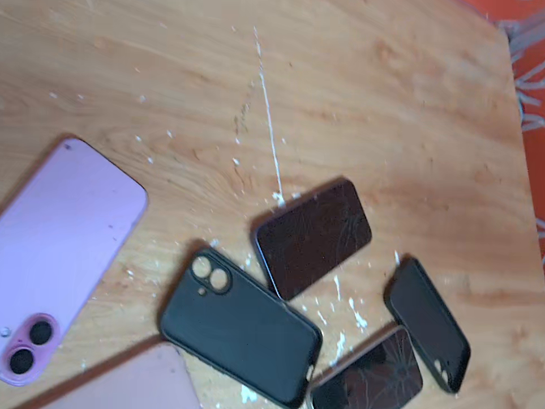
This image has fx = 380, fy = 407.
Is the glossy black-screened phone seen at 316,234 less broad than 4 cm?
a) Yes b) No
b)
Is the matte black phone case seen at 237,328 less than 18 cm wide?
a) Yes b) No
a)
In screen terms, is the glossy black-screened phone seen at 316,234 up or down from the matte black phone case seen at 237,328?
a) down b) up
b)
In which horizontal direction must the dark phone seen at 415,302 be translated to be centred in the frame?
a) left b) right
a)
